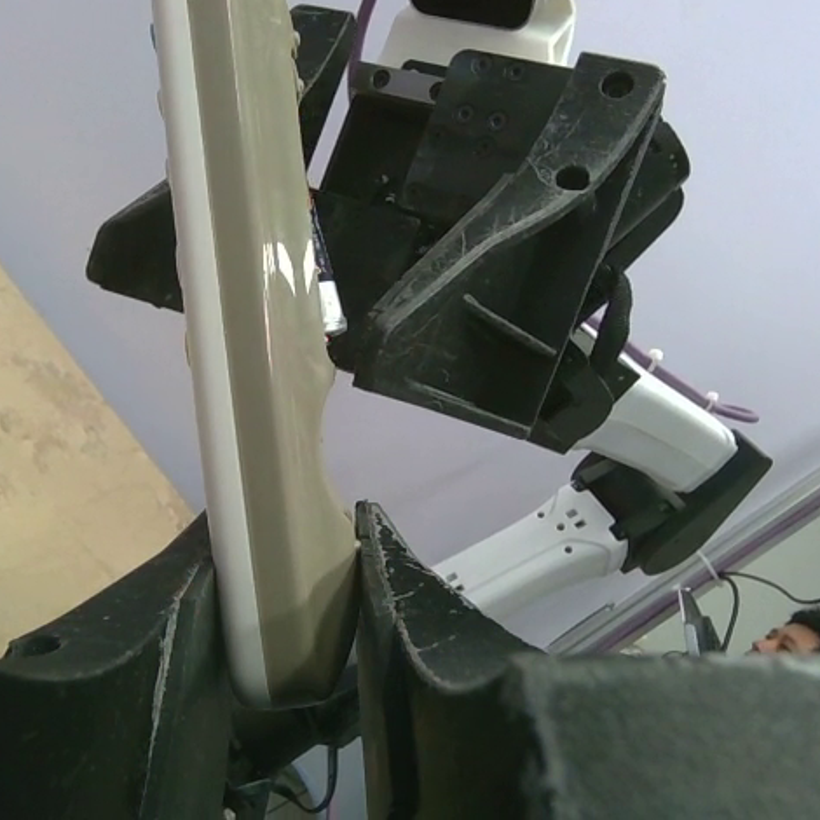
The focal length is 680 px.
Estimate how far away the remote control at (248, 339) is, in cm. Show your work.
True span ≈ 2.2 cm
Edges: (187, 348), (322, 330)
Span in the image = sqrt((322 - 187)^2 + (348 - 330)^2) = 136 px
Depth = focal length * true span / span in the image = 680 * 2.2 / 136 = 11.0 cm
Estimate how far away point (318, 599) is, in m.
0.10
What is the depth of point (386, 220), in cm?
20.4
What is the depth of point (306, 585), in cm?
10.2
